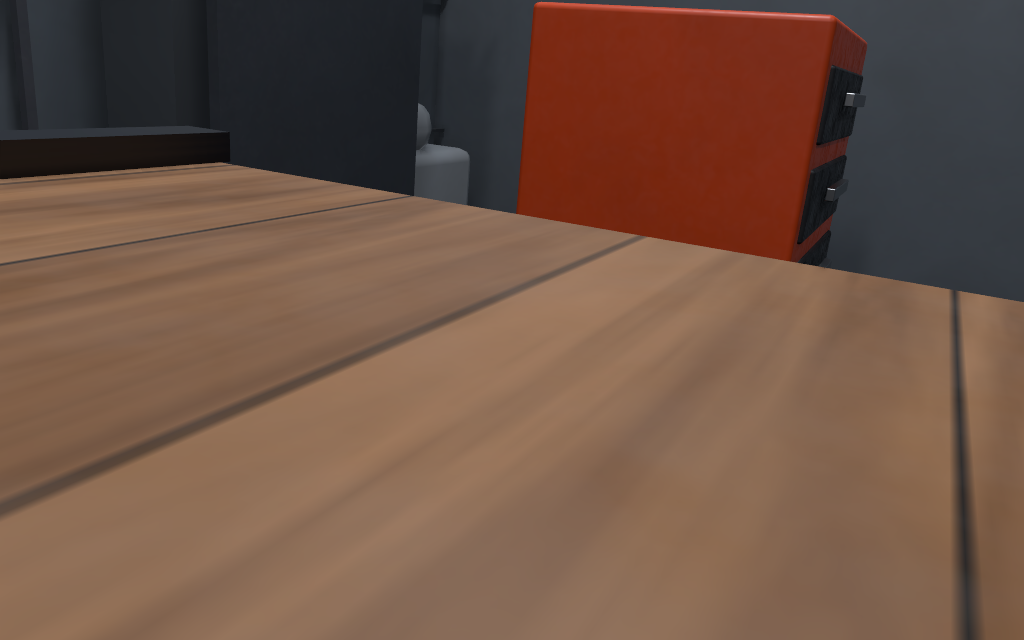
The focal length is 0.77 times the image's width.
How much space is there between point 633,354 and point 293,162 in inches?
100.10

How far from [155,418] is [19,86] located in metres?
2.612

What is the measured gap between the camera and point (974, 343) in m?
0.246

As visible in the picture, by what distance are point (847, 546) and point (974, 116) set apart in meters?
3.567

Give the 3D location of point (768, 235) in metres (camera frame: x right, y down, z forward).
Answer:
(0.543, -0.179, 1.683)

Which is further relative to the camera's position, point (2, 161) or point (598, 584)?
point (2, 161)

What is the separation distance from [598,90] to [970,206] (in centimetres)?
216.9

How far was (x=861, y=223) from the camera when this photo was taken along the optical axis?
3396mm

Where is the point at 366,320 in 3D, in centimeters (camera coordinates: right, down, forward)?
(-4.0, 0.0, 21.9)

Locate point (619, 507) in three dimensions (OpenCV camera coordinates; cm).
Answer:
(1.8, 3.2, 13.5)

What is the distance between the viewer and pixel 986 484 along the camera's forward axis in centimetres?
15.4

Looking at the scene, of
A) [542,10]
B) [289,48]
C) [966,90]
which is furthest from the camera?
[966,90]

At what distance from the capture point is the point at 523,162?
6.273 ft

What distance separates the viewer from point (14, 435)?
0.141 meters

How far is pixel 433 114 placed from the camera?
13.915 ft

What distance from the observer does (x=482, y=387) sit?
7.08 inches

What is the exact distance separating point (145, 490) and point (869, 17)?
11.962ft

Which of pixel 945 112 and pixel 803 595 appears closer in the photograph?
pixel 803 595

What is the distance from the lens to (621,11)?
5.644ft

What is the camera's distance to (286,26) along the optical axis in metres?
2.435

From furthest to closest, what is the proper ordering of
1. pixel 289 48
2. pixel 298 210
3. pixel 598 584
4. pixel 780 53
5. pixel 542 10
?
pixel 289 48 > pixel 542 10 > pixel 780 53 > pixel 298 210 > pixel 598 584

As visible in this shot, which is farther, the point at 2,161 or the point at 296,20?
the point at 296,20

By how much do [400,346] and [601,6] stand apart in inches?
67.12
